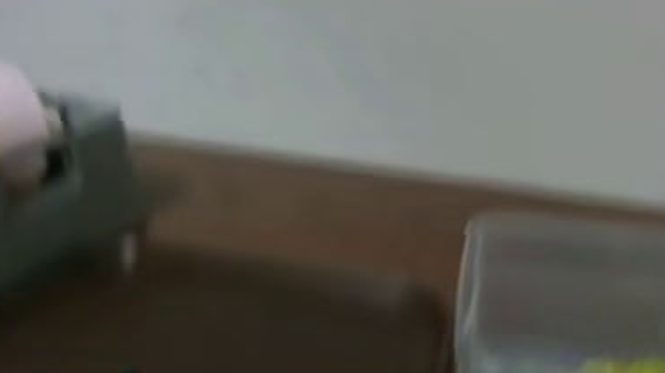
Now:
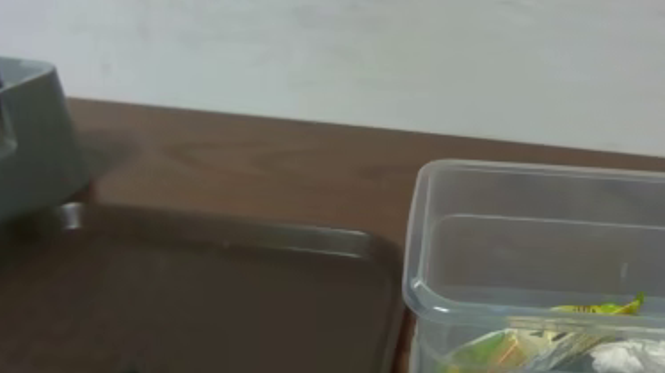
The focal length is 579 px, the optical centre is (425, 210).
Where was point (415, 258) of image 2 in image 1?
[465, 312]
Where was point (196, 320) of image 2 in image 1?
[243, 359]
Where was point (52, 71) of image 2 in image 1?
[118, 113]
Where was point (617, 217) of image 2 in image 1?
[662, 276]
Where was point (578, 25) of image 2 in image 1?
[620, 81]
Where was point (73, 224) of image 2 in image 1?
[128, 258]
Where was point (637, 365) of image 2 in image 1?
out of view
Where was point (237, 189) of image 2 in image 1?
[283, 229]
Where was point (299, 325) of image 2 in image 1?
[342, 369]
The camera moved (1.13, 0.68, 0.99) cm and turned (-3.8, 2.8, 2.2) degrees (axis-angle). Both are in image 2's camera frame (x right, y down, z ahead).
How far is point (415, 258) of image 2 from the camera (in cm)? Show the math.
In image 1: (465, 312)
Lens distortion: small
With the camera's turn undone = (465, 312) rotated by (3.8, -2.8, -2.2) degrees = (440, 272)
Parallax in x = 440 - 415 = 25 px
Pixels from centre = 440 - 425 = 15 px
Depth = (focal length * move right - pixels from centre * move ahead) / parallax = (579 * 1.13 - 15 * 0.99) / 25 = (654.27 - 14.85) / 25 = 639.42 / 25 = 25.6 cm
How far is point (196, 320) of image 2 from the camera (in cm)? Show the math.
In image 1: (243, 359)
Lens distortion: small
With the camera's turn undone = (243, 359) rotated by (3.8, -2.8, -2.2) degrees = (220, 328)
Parallax in x = 220 - 196 = 24 px
Pixels from centre = 220 - 425 = -205 px
Depth = (focal length * move right - pixels from centre * move ahead) / parallax = (579 * 1.13 - (-205) * 0.99) / 24 = (654.27 - (-202.95)) / 24 = 857.22 / 24 = 35.7 cm
